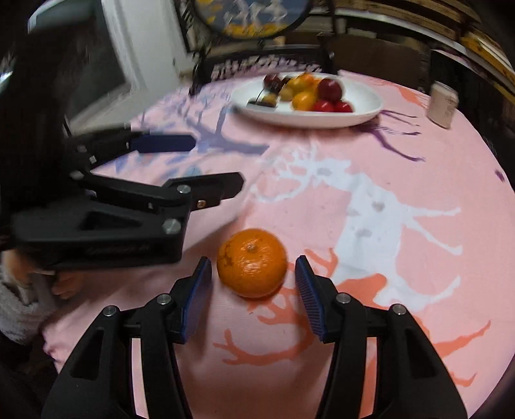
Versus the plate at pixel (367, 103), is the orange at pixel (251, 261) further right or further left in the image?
left

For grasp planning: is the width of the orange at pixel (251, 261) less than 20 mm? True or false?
false

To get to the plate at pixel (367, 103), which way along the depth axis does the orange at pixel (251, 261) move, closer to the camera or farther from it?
farther

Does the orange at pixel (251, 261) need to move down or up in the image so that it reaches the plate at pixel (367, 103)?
up

